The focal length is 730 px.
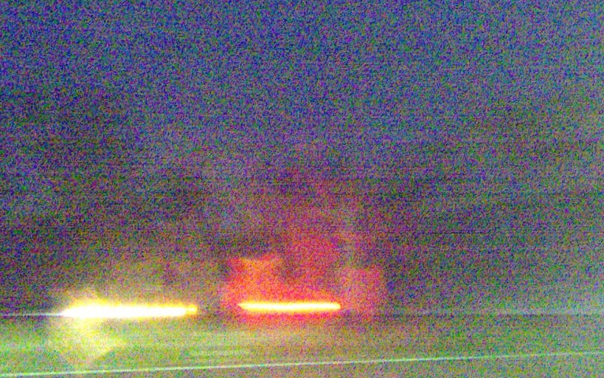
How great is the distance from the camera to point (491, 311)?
1990cm

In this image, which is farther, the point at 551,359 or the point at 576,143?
the point at 576,143

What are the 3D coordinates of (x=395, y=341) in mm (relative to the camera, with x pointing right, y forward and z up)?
(2001, 15267, -3117)

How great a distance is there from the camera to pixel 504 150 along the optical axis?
2895 centimetres

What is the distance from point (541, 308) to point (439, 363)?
891 centimetres

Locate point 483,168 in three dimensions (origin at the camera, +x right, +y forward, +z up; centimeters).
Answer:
(798, 3146, 93)

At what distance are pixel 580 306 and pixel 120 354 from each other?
46.3 feet

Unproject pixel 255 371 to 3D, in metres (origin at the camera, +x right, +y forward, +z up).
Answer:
(-0.73, 11.53, -2.77)

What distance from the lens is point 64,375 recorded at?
10977 mm

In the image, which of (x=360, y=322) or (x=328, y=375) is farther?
(x=360, y=322)

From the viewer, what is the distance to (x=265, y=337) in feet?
47.2

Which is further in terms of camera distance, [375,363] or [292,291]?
[292,291]

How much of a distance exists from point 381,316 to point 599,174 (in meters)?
13.9

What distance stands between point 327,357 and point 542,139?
16008mm

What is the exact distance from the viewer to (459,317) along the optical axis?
631 inches

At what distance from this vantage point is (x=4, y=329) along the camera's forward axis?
12811mm

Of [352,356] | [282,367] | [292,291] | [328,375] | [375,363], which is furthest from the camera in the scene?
[292,291]

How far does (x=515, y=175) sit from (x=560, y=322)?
44.7ft

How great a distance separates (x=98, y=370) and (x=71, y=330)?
1.85 meters

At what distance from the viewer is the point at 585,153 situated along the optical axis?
85.8 feet

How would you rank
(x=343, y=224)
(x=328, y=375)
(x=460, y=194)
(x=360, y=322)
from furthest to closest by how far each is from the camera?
(x=343, y=224), (x=460, y=194), (x=360, y=322), (x=328, y=375)

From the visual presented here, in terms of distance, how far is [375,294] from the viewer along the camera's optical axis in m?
20.6

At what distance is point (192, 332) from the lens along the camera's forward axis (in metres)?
13.9
